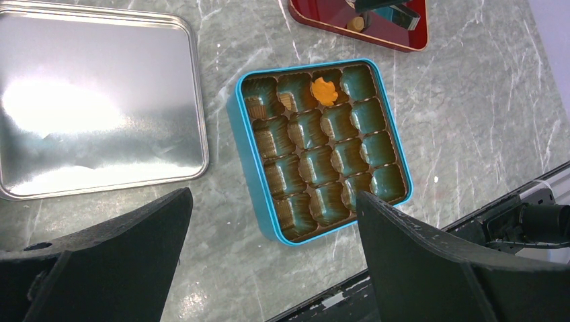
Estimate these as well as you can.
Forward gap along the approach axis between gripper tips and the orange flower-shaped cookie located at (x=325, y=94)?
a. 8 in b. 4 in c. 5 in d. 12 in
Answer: a.
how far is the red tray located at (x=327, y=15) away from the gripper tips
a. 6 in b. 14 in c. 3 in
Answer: b.
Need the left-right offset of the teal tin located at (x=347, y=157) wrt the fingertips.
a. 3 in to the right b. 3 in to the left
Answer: a.
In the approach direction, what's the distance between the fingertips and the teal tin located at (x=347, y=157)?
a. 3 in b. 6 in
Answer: b.
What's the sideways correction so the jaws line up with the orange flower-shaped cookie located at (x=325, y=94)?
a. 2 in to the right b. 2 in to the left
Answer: a.
